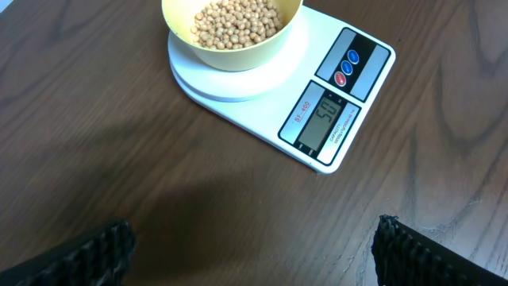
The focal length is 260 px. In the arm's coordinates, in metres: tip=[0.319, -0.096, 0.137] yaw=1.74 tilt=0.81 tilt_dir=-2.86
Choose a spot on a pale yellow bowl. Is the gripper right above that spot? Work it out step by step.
Pale yellow bowl: pixel (244, 59)
Spot straight below the gripper: (271, 236)
Offset right in the picture ≈ -0.018 m
Offset up in the picture ≈ 0.138 m
Picture right, in the arm's axes = (cos(yaw), sin(yaw)) = (cos(1.74), sin(1.74)) = (-0.168, 0.986)
Picture up, in the arm's axes = (-sin(yaw), cos(yaw)) = (-0.986, -0.168)
Move = offset right * picture right + offset up * picture up = -0.018 * (-0.168, 0.986) + 0.138 * (-0.986, -0.168) = (-0.133, -0.041) m
Target = tip + move = (0.319, -0.096) + (-0.133, -0.041) = (0.186, -0.137) m
Distance to move = sqrt((-0.133)^2 + (-0.041)^2) = 0.139 m
Lined up (within 0.02 m)? 0.139 >= 0.02, so no
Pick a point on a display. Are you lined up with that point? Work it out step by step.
Display: pixel (327, 111)
Spot straight below the gripper: (271, 236)
Offset right in the picture ≈ 0.055 m
Offset up in the picture ≈ 0.111 m
Picture right, in the arm's axes = (cos(yaw), sin(yaw)) = (cos(1.74), sin(1.74)) = (-0.168, 0.986)
Picture up, in the arm's axes = (-sin(yaw), cos(yaw)) = (-0.986, -0.168)
Move = offset right * picture right + offset up * picture up = 0.055 * (-0.168, 0.986) + 0.111 * (-0.986, -0.168) = (-0.119, 0.036) m
Target = tip + move = (0.319, -0.096) + (-0.119, 0.036) = (0.200, -0.060) m
Distance to move = sqrt((-0.119)^2 + 0.036^2) = 0.124 m
Lined up (within 0.02 m)? 0.124 >= 0.02, so no
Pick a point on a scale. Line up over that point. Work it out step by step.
Scale: pixel (298, 100)
Spot straight below the gripper: (271, 236)
Offset right in the picture ≈ 0.028 m
Offset up in the picture ≈ 0.123 m
Picture right, in the arm's axes = (cos(yaw), sin(yaw)) = (cos(1.74), sin(1.74)) = (-0.168, 0.986)
Picture up, in the arm's axes = (-sin(yaw), cos(yaw)) = (-0.986, -0.168)
Move = offset right * picture right + offset up * picture up = 0.028 * (-0.168, 0.986) + 0.123 * (-0.986, -0.168) = (-0.126, 0.007) m
Target = tip + move = (0.319, -0.096) + (-0.126, 0.007) = (0.193, -0.089) m
Distance to move = sqrt((-0.126)^2 + 0.007^2) = 0.126 m
Lined up before the move (within 0.02 m)? 0.126 >= 0.02, so no
